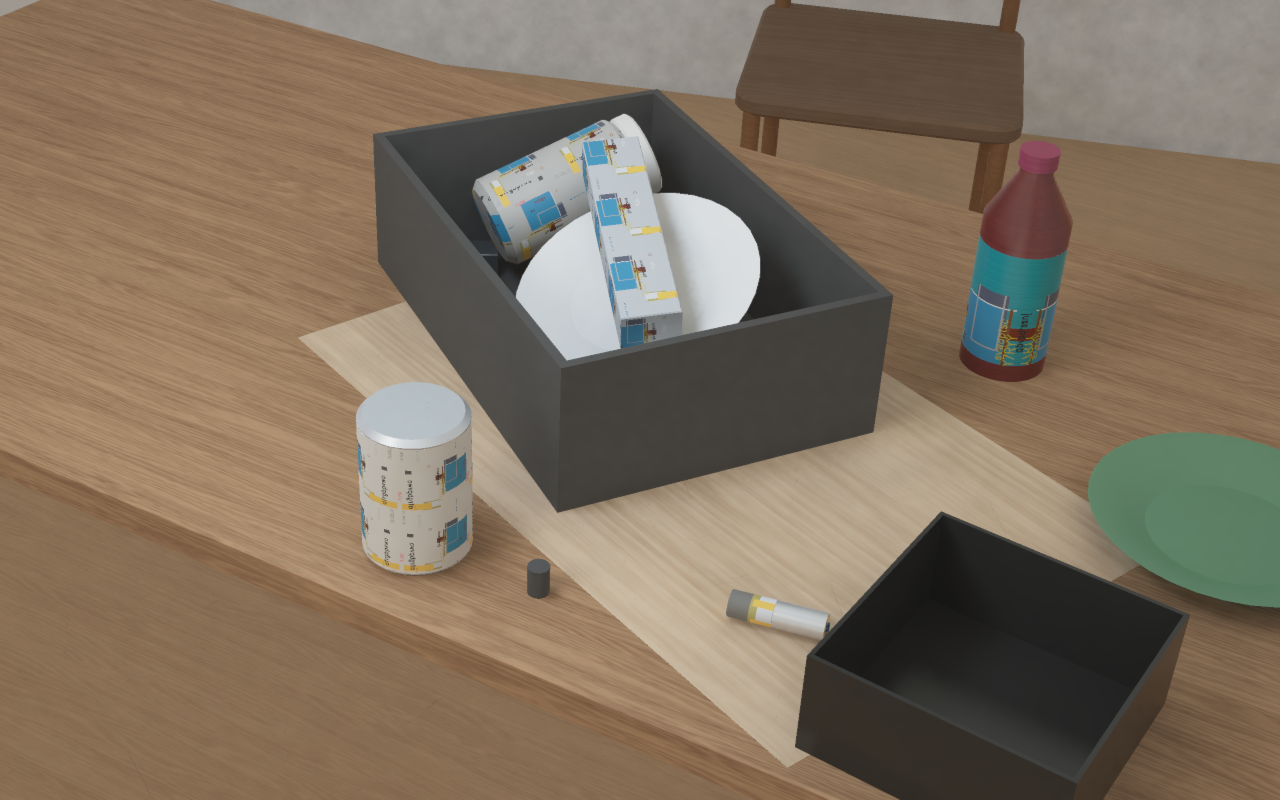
**Give me a length estimate for the bottle located at (1018, 271).**
Around 0.19 meters, longest side.

**Give me a length estimate for the can located at (415, 478).**
Around 0.13 meters, longest side.

**i wonder if the can located at (415, 478) is wider than 0.2 meters
Yes or no?**
No.

**Confirm or deny: the bottle located at (1018, 271) is wider than 0.1 meters. Yes or no?**
No.

**Of the can located at (415, 478) and the bottle located at (1018, 271), which one is farther from the camera?**
The bottle, I'd say.

